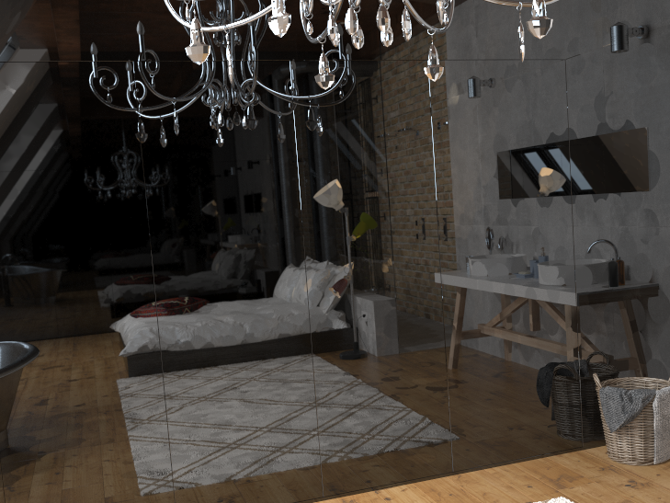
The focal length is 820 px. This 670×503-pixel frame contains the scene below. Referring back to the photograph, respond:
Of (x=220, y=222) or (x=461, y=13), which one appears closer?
(x=220, y=222)

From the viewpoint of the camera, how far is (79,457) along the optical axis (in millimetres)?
3440

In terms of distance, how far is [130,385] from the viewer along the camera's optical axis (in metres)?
3.49

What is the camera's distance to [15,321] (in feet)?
11.0

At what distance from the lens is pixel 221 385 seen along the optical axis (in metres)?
3.60

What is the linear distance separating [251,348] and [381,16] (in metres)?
1.76

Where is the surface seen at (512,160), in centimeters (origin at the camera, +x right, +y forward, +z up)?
(87, 397, 45)

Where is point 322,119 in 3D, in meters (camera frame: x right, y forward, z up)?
(-0.06, 3.69, 0.59)

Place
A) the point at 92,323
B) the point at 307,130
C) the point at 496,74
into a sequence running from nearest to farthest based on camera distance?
1. the point at 92,323
2. the point at 307,130
3. the point at 496,74

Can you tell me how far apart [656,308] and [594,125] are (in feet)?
3.40

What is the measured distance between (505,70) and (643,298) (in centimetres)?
141

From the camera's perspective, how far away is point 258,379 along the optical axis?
3.65m

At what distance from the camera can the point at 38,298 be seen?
3.38 meters

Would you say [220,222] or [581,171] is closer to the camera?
[220,222]

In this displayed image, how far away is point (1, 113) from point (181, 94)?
2.30 ft

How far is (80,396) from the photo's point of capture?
3435 millimetres

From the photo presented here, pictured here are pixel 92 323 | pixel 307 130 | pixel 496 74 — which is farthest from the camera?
pixel 496 74

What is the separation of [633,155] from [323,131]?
1.67 meters

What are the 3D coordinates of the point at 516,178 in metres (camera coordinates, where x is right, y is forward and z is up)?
(0.89, 3.98, 0.36)

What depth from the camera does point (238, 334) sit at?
11.9 ft

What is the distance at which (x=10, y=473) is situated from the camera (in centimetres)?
337

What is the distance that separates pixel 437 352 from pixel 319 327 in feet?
1.98
